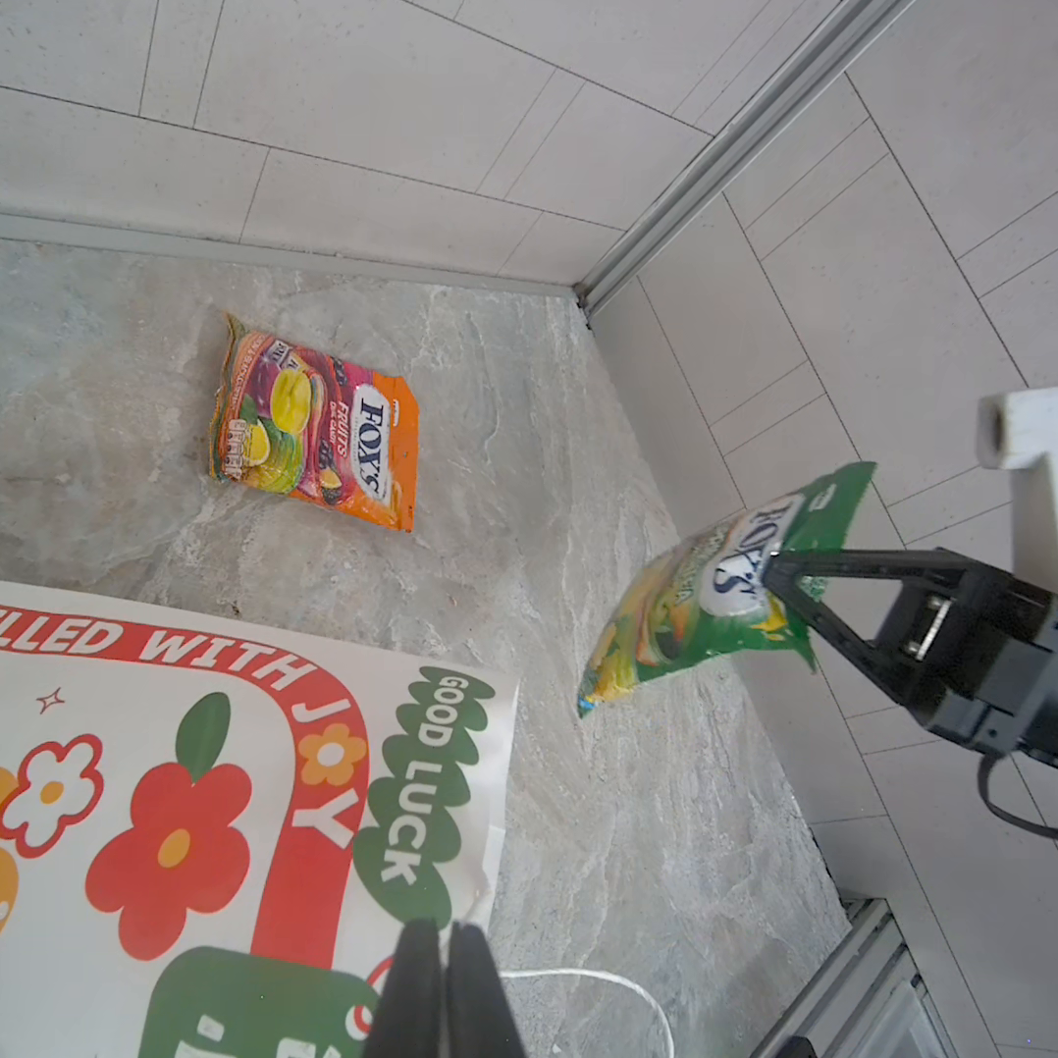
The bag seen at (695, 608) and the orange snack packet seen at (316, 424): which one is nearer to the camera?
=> the bag
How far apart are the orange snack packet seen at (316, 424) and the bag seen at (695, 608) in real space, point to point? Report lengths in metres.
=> 0.287 m
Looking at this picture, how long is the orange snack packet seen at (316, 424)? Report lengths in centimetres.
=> 16.4 cm
